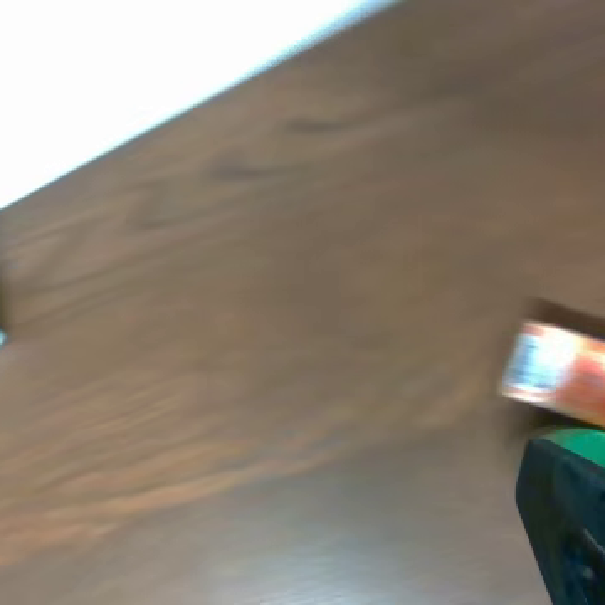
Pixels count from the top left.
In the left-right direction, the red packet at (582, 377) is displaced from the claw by 23.0 centimetres right.
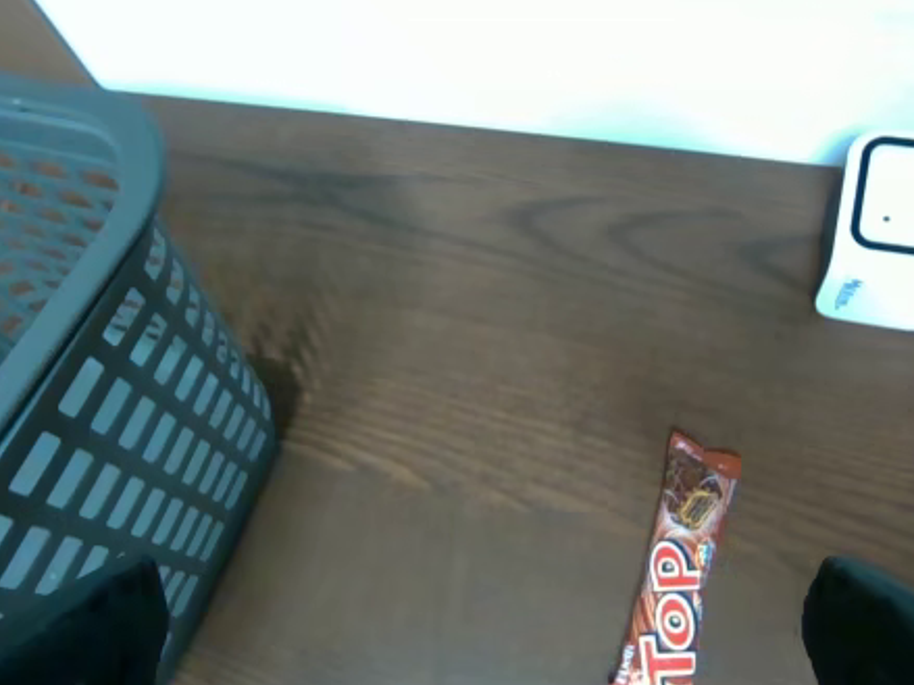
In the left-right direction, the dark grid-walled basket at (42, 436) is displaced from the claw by 18.0 centimetres left.
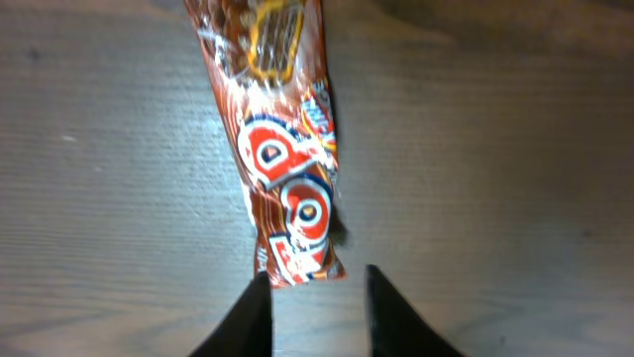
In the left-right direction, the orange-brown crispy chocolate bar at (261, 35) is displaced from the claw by 1.8 centimetres left.
